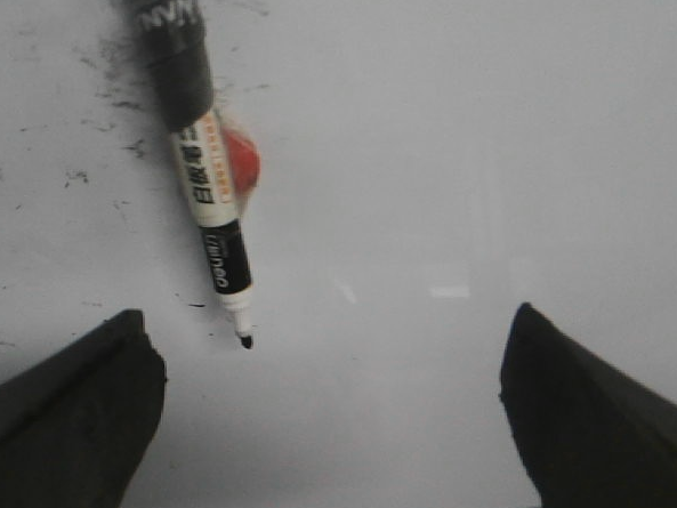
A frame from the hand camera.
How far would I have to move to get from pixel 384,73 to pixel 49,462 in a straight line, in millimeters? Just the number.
172
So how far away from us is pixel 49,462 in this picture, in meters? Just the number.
0.082
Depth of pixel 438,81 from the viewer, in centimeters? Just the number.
21.4
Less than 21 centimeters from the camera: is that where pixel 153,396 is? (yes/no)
Yes
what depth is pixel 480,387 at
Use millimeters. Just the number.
294
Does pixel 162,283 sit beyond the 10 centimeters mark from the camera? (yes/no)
Yes
